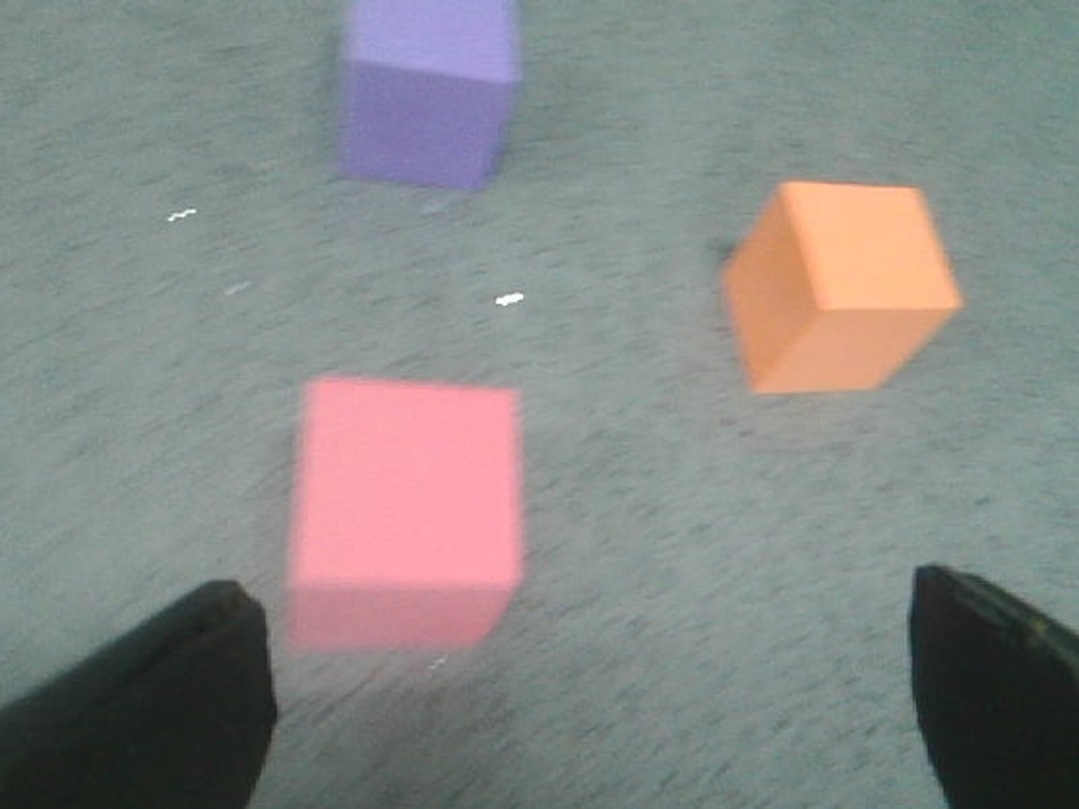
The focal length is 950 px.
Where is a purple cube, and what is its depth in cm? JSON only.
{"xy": [434, 68], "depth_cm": 34.5}
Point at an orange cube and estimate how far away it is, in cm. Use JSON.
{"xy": [839, 281], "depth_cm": 35.4}
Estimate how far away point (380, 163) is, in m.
0.377
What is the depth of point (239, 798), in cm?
9.3
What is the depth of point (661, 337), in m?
0.398
